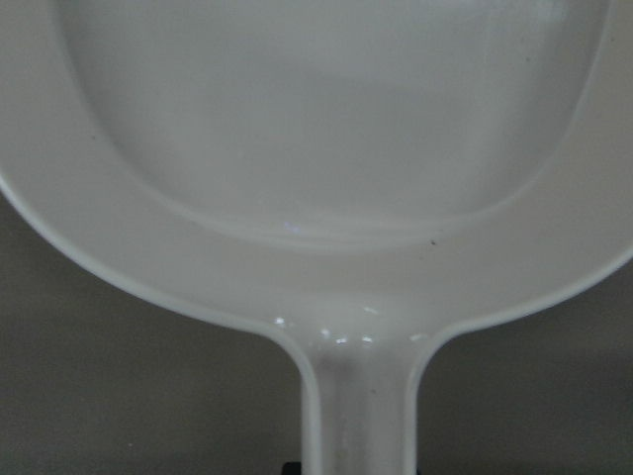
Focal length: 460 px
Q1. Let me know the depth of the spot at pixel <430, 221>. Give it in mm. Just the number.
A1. 179

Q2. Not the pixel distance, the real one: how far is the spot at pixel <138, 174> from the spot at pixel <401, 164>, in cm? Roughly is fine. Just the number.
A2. 10

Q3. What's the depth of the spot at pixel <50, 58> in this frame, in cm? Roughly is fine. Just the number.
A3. 15

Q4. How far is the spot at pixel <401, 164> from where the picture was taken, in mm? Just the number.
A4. 182

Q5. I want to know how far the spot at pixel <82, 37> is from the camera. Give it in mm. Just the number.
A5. 158

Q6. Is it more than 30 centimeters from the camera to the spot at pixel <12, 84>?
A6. No

